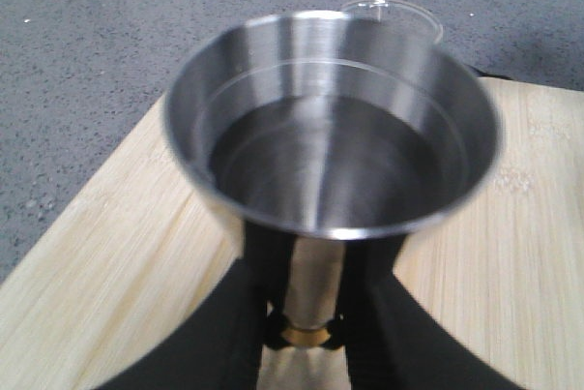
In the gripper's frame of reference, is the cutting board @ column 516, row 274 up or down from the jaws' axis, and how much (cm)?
4.3cm down
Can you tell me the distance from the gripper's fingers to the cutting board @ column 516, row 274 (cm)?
10.9cm
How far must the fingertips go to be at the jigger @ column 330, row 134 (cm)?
4.4cm
